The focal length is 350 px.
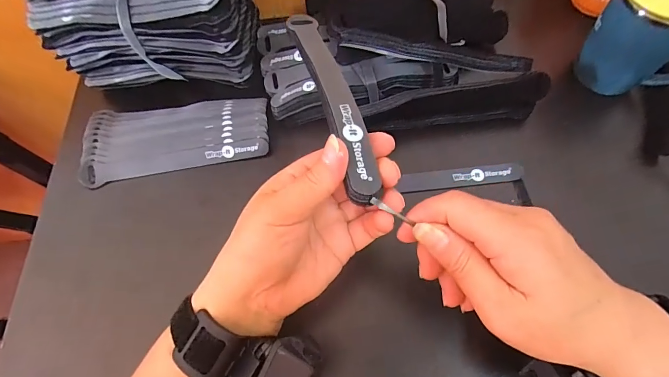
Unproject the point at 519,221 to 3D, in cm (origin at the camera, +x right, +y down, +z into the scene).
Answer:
(9.9, 1.8, 19.0)

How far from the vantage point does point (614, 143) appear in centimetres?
37.1

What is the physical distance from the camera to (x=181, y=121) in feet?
1.285

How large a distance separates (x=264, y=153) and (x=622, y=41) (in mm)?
363

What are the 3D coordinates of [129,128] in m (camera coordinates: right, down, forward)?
(-0.226, -0.067, 0.392)

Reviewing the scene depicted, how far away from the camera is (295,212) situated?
213mm

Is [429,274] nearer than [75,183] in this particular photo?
Yes

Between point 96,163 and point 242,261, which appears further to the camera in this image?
point 96,163

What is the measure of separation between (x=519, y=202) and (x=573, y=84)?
167 millimetres

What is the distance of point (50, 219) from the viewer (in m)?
0.365

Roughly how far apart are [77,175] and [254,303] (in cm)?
27.9

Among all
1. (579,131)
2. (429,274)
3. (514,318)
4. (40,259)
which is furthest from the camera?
(579,131)

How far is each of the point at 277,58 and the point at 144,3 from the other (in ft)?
0.431

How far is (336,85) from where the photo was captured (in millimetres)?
247

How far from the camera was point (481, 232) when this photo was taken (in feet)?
0.629

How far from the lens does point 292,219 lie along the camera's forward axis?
21.3 cm

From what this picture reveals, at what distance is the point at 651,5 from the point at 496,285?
29.9cm

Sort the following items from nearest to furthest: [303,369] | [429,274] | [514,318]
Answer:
[514,318], [303,369], [429,274]

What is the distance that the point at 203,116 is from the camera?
392 mm

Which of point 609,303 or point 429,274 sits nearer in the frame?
point 609,303

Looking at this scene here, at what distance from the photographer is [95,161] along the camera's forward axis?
14.90 inches

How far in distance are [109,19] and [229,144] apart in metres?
0.156

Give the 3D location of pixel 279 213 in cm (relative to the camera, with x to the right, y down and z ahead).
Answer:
(-3.3, 1.5, 21.1)
